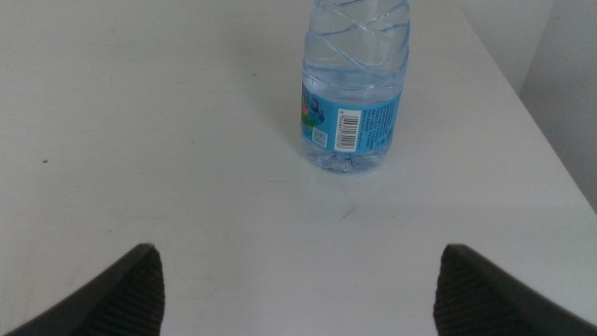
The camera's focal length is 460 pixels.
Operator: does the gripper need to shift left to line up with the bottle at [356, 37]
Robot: no
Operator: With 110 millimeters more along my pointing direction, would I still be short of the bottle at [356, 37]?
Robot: yes
